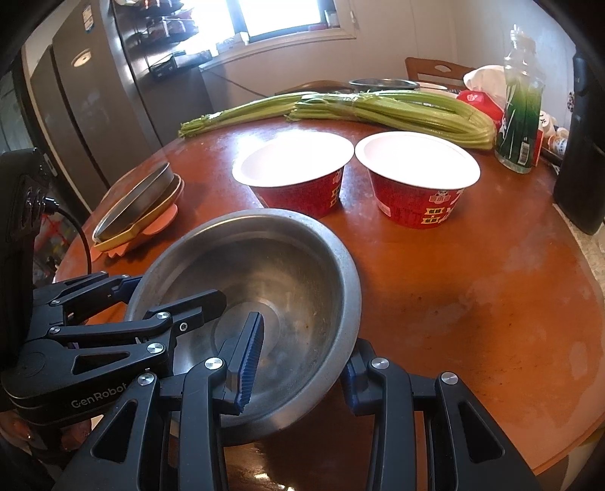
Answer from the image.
Prompt: From this vantage point, how far off is the spot at (401, 354)? I need it in centimeters.
Response: 11.9

Prompt: Roughly how far is the spot at (361, 70) from the spot at (343, 445) in the actual scene? I need it in centimeters.
Response: 146.4

Prompt: please estimate depth for the spot at (296, 246)
I need it in centimeters.
Response: 14.7

Prompt: Given the spot at (415, 125) and the spot at (231, 229), return the one closer to the camera.
Response: spot at (231, 229)

Prompt: What distance separates the spot at (231, 229) from the spot at (401, 354)? I need it in centimeters.
Response: 13.9

